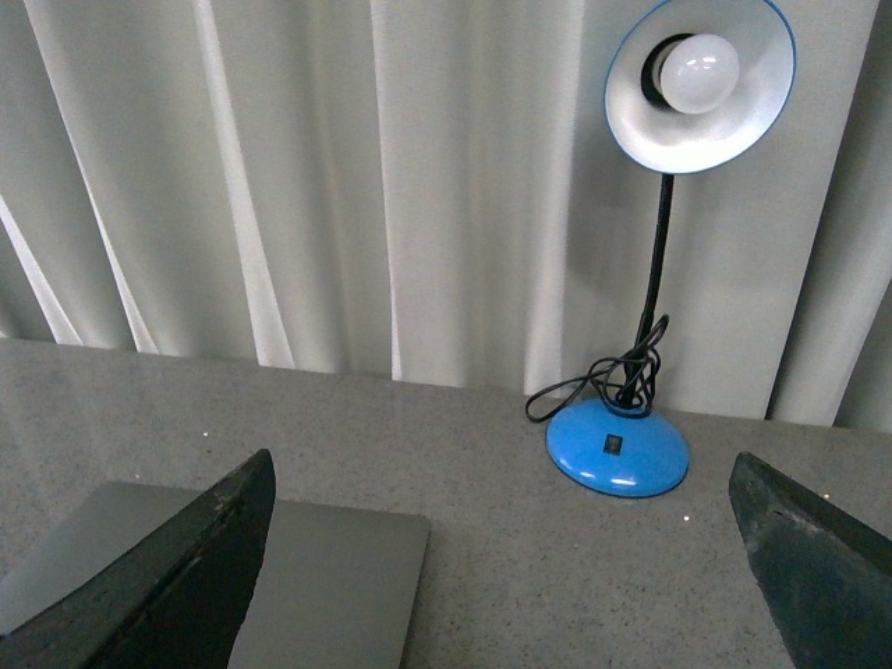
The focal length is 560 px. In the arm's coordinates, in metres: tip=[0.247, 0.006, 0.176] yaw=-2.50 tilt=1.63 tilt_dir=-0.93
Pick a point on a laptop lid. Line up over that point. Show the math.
Laptop lid: pixel (349, 584)
Spot straight below the gripper: below the picture
Gap right in the picture ≈ -0.090 m
Gap up in the picture ≈ 0.212 m
Picture right, in the arm's axes = (cos(yaw), sin(yaw)) = (cos(-2.50), sin(-2.50)) = (-0.801, -0.598)
Picture up, in the arm's axes = (-sin(yaw), cos(yaw)) = (0.598, -0.801)
Move = gap right × picture right + gap up × picture up = -0.090 × (-0.801, -0.598) + 0.212 × (0.598, -0.801) = (0.199, -0.116) m
New position = tip + move = (0.247, 0.006) + (0.199, -0.116) = (0.446, -0.110) m
Distance to move = √(0.199² + (-0.116)²) = 0.230 m
Lined up before the move (within 0.02 m)? 0.230 ≥ 0.02, so no
